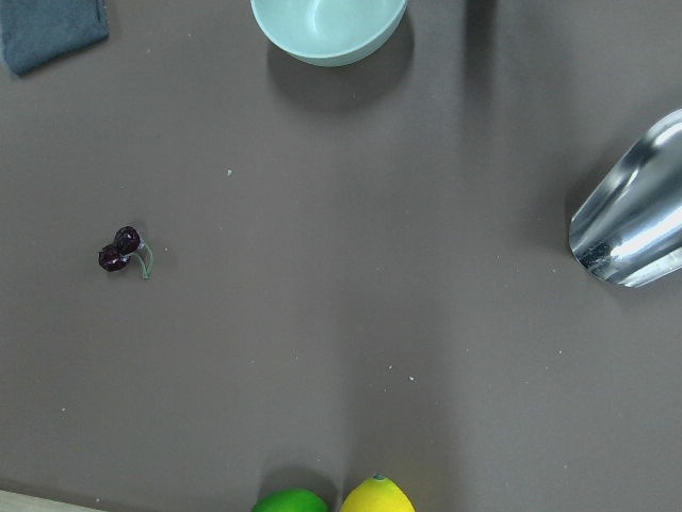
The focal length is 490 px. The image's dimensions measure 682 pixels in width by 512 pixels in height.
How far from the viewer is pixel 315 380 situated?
42.3 centimetres

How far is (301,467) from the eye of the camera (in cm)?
41.9

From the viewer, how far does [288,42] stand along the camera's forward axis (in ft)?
1.366

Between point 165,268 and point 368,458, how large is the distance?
0.821 feet

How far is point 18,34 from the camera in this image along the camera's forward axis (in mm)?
513

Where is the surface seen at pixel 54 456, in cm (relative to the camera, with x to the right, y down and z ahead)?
(-27.8, 19.5, 47.5)

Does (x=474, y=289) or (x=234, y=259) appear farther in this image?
(x=234, y=259)

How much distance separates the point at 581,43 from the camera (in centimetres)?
39.6

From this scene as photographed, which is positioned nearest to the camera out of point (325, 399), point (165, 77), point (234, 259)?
point (325, 399)

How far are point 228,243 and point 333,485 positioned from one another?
228mm

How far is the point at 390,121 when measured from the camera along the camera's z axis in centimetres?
42.7

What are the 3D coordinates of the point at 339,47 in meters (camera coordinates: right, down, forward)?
(-0.003, -0.182, 0.434)

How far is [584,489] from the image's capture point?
36.8 cm

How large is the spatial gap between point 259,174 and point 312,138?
0.059 meters

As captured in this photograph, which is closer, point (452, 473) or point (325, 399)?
point (452, 473)

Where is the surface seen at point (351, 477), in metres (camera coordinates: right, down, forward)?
(0.007, 0.185, 0.409)

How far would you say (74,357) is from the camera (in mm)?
480

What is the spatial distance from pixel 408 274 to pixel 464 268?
0.045 meters

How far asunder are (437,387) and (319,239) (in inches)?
6.25

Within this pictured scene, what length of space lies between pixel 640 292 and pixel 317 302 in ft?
0.833

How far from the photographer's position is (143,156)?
0.481 meters

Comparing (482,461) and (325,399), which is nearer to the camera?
(482,461)

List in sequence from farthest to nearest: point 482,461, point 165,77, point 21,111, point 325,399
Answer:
point 21,111
point 165,77
point 325,399
point 482,461
